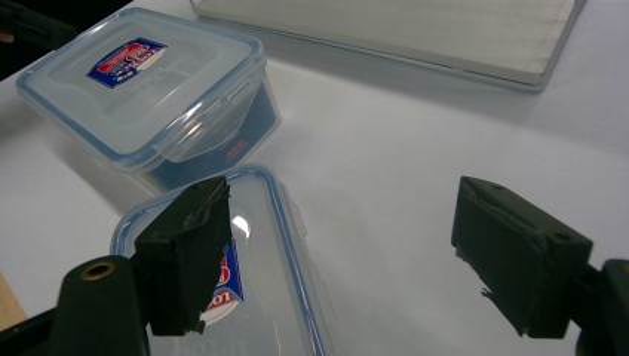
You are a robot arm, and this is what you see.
the spot at pixel (432, 340) depth from viewpoint: 16 cm
which farther the spot at pixel (192, 157) vs the spot at pixel (85, 177): the spot at pixel (85, 177)
the spot at pixel (67, 109) depth: 22 cm
the spot at pixel (466, 40)/the spot at pixel (116, 276) closer to camera: the spot at pixel (116, 276)
depth at the spot at pixel (460, 91): 24 cm
